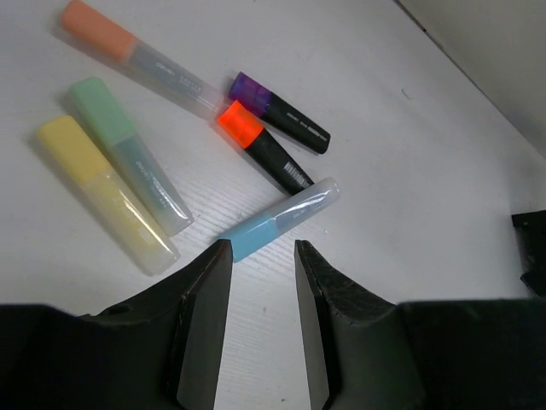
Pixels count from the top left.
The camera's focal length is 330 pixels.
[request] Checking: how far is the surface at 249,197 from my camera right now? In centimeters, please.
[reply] 28.0 centimeters
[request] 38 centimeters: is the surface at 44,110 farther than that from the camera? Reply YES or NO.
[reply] NO
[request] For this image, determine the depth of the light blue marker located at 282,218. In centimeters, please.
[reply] 26.8 centimeters
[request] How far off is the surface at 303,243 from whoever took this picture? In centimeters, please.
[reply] 13.7 centimeters
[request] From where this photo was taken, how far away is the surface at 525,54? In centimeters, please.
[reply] 47.0 centimeters
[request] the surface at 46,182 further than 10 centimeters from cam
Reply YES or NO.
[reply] YES
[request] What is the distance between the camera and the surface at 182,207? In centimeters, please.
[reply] 23.8 centimeters
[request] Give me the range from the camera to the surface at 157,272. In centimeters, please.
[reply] 22.8 centimeters
